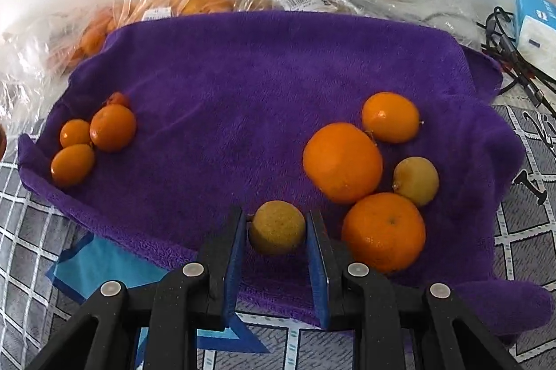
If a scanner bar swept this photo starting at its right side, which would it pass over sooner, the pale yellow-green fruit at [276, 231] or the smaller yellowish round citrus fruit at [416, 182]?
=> The smaller yellowish round citrus fruit.
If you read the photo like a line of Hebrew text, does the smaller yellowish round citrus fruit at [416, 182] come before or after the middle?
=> Before.
